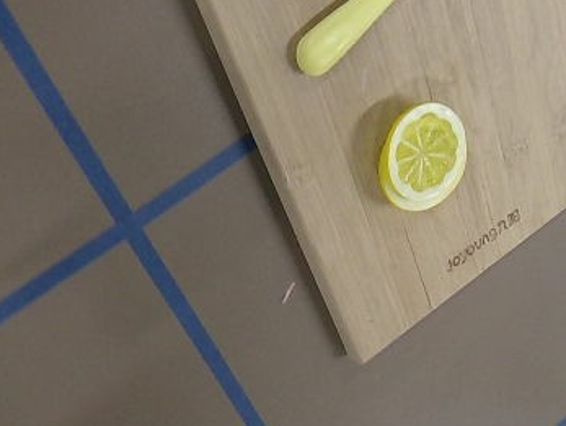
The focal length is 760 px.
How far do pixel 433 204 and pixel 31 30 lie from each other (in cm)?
24.3

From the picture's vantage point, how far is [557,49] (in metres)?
0.504

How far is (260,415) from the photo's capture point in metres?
0.481

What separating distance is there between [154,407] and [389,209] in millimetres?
183

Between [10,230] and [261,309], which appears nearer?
[10,230]

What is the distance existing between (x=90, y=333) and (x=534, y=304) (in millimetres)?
355

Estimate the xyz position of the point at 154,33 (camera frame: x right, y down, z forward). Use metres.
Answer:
(-0.062, -0.087, 0.383)

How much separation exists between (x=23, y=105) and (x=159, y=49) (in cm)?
7.0

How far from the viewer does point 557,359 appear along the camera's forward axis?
62.9cm

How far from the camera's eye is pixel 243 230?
0.438m

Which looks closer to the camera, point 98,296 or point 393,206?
point 98,296

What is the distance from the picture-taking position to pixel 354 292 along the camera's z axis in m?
0.474

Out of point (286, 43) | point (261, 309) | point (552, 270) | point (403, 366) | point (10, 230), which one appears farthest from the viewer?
point (552, 270)

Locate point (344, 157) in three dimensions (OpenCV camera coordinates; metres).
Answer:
(0.036, -0.032, 0.440)

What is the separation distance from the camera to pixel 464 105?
0.474 metres

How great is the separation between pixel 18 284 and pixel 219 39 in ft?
0.513

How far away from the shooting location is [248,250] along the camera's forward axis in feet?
1.455

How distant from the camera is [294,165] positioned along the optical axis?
0.425 meters

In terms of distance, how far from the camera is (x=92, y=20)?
36.6 centimetres

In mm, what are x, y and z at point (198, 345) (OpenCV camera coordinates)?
(-49, 77, 443)

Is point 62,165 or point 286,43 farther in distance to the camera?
point 286,43

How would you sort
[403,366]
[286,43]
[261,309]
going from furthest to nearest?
[403,366] > [261,309] > [286,43]

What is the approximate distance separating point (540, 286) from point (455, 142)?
196mm
